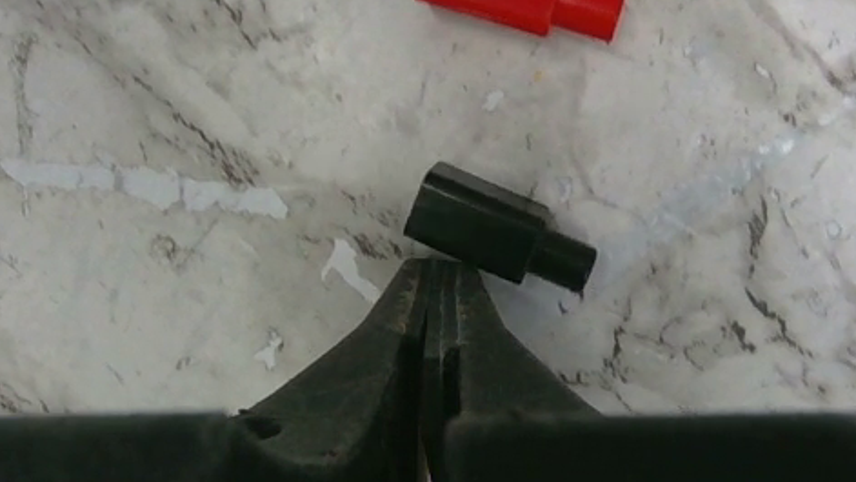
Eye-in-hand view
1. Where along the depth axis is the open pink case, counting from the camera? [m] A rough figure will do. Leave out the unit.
open pink case not visible
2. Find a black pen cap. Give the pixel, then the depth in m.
(498, 228), 0.14 meters
